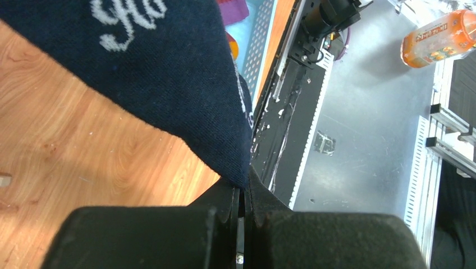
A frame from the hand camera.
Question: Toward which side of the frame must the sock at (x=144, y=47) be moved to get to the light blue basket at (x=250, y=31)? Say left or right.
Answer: right

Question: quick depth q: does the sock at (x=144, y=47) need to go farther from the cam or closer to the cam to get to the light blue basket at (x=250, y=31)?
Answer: farther

